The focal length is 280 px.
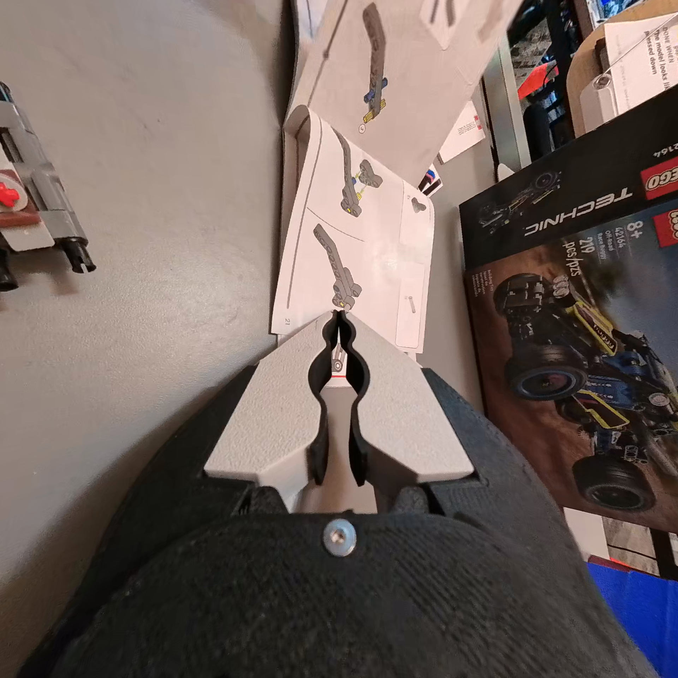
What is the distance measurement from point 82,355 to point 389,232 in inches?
6.34

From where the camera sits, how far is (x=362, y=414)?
78 millimetres

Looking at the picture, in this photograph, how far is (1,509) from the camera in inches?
2.93

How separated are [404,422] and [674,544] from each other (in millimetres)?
1970

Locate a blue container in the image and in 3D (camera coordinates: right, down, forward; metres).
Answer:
(642, 605), at (0.253, 0.222, 0.237)

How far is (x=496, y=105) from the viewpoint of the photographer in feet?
1.316

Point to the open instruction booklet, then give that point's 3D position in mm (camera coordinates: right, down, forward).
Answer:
(352, 238), at (8, -57, 162)

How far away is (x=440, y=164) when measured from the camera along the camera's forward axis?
264mm

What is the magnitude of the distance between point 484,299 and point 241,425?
23.3 cm

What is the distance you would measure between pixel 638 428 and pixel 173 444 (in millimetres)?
248

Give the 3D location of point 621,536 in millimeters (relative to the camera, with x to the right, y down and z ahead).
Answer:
(2017, 1410, 2030)

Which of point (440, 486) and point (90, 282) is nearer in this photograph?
point (440, 486)

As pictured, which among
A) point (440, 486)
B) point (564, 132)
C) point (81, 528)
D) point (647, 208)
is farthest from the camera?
point (564, 132)

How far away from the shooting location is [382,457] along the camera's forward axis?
2.65 inches

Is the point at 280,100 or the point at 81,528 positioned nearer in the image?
the point at 81,528

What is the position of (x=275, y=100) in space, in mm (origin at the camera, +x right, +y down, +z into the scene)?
(-34, -128, 153)

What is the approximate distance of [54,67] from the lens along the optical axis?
0.095 metres

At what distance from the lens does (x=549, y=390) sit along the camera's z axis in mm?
208

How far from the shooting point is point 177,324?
10.7 cm

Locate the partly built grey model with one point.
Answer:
[36, 205]
